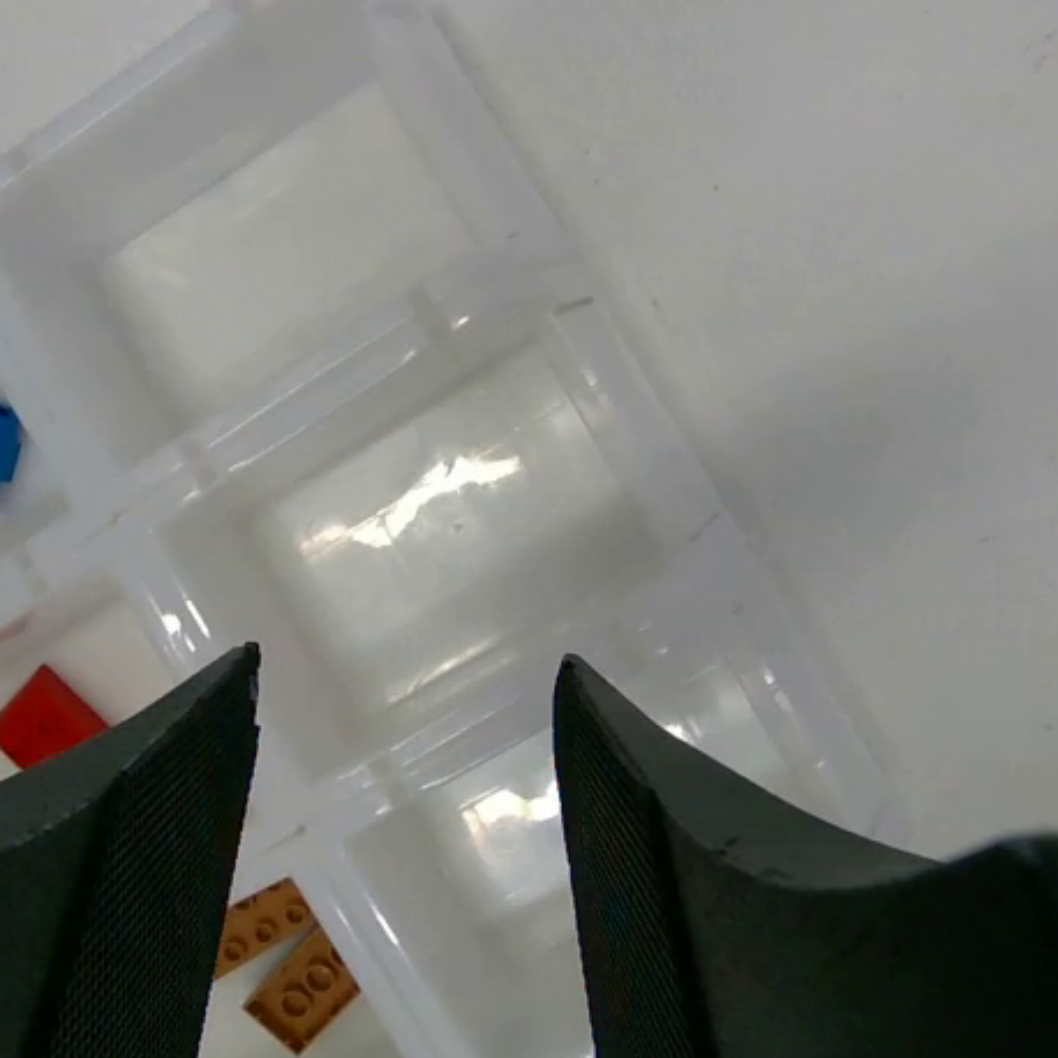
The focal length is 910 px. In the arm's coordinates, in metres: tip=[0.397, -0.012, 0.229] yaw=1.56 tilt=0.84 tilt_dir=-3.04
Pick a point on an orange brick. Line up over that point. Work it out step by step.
Orange brick: at (310, 987)
Spot straight below the gripper: (493, 577)
Gap right in the picture: about -0.072 m
Gap up in the picture: about -0.171 m
Picture right, in the arm's axes = (cos(yaw), sin(yaw)) = (cos(1.56), sin(1.56)) = (0.011, 1.000)
Picture up, in the arm's axes = (-sin(yaw), cos(yaw)) = (-1.000, 0.011)
Move = gap right * picture right + gap up * picture up = -0.072 * (0.011, 1.000) + (-0.171) * (-1.000, 0.011) = (0.170, -0.074) m
Goal = tip + move = (0.397, -0.012) + (0.170, -0.074) = (0.567, -0.086) m
Length of the move = sqrt(0.170^2 + (-0.074)^2) = 0.185 m
Lined up before moving (within 0.02 m)? 0.185 >= 0.02, so no
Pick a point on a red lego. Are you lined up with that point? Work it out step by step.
Red lego: at (42, 721)
Spot straight below the gripper: (493, 577)
Gap right in the picture: about -0.183 m
Gap up in the picture: about -0.062 m
Picture right, in the arm's axes = (cos(yaw), sin(yaw)) = (cos(1.56), sin(1.56)) = (0.011, 1.000)
Picture up, in the arm's axes = (-sin(yaw), cos(yaw)) = (-1.000, 0.011)
Move = gap right * picture right + gap up * picture up = -0.183 * (0.011, 1.000) + (-0.062) * (-1.000, 0.011) = (0.060, -0.184) m
Goal = tip + move = (0.397, -0.012) + (0.060, -0.184) = (0.457, -0.196) m
Length of the move = sqrt(0.060^2 + (-0.184)^2) = 0.194 m
Lined up (within 0.02 m)? 0.194 >= 0.02, so no
